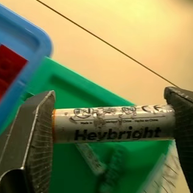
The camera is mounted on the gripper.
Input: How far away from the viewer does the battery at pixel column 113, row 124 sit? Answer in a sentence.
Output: Measured from the camera, the battery at pixel column 113, row 124 is 9.4cm away.
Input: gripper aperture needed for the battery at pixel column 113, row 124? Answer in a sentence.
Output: The estimated width of the battery at pixel column 113, row 124 is 1.4cm.
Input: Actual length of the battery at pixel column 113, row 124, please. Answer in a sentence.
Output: At its longest, the battery at pixel column 113, row 124 measures roughly 4.7cm.
